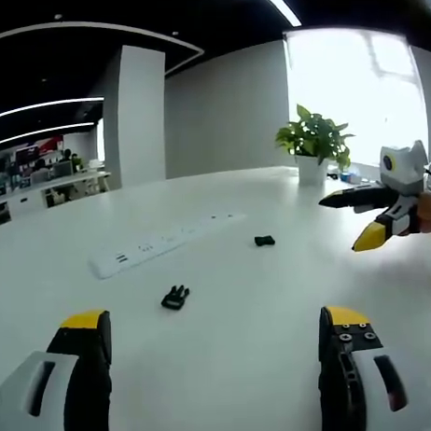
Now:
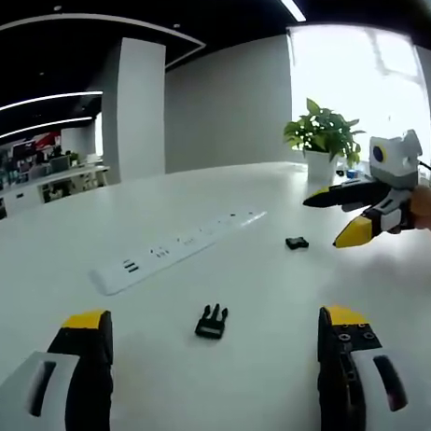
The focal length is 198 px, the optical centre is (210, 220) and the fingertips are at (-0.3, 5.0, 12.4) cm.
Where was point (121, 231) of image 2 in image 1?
[117, 231]
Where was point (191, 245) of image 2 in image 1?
[172, 242]
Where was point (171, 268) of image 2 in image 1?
[153, 259]
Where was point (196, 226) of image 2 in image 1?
[181, 225]
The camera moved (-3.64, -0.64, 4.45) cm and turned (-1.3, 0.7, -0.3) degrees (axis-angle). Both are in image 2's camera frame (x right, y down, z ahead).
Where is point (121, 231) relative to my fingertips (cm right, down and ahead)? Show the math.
In image 1: (117, 231)
Lens distortion: small
Corrected for the turn = (117, 231) rotated by (1.3, -0.7, 0.3) degrees = (114, 226)
Shift in x = 114 - 121 = -7 px, too small to triangulate
Estimated depth: about 29.4 cm
Right of the camera: about -14.2 cm
Down from the camera: about 1.9 cm
Offset = (right, down, depth) - fingertips = (-14.2, 1.9, 29.4) - (-0.3, 5.0, 12.4) = (-13.9, -3.1, 17.0) cm
Would closing now pinch that exact spot? no
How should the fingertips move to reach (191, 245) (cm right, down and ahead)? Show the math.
In image 1: (172, 242)
Lens distortion: small
Corrected for the turn = (172, 242) rotated by (1.3, -0.7, 0.3) degrees = (169, 237)
Shift in x = 169 - 191 = -22 px
Pixels from centre = 169 - 210 = -41 px
Depth = (focal length * move right - pixels from centre * move ahead) / shift = (198 * (-3.64) - (-41) * 4.45) / (-22) = (-720.72 - (-182.45)) / (-22) = -538.27 / (-22) = 24.5 cm
Right of the camera = (x - centre x) * depth / focal length = (191 - 210) * 24.5 / 198 = -2.4 cm
Down from the camera = (y - centre y) * depth / focal length = (245 - 220) * 24.5 / 198 = 3.1 cm
Offset = (right, down, depth) - fingertips = (-2.4, 3.1, 24.5) - (-0.3, 5.0, 12.4) = (-2.1, -1.9, 12.1) cm
Would closing now pinch that exact spot? no
